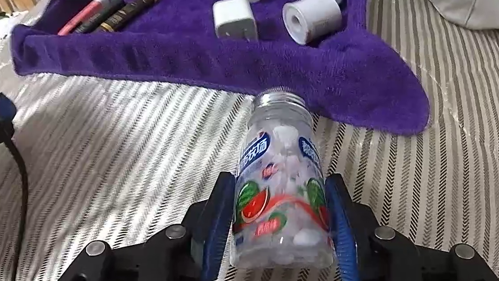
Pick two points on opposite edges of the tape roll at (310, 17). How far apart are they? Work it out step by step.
True size ~ 4.0 cm
Edge pixels: (285, 27), (340, 9)
Apparent size = sqrt((340 - 285)**2 + (27 - 9)**2) = 58 px
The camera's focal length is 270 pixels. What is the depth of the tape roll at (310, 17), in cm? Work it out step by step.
Distance = focal length * true size / apparent size = 270 * 4.0 / 58 = 18.6 cm
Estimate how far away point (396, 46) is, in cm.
19.4
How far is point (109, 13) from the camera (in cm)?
23.1
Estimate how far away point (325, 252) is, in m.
0.085
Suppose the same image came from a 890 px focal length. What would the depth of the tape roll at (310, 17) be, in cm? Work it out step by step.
Distance = focal length * true size / apparent size = 890 * 4.0 / 58 = 61.4 cm
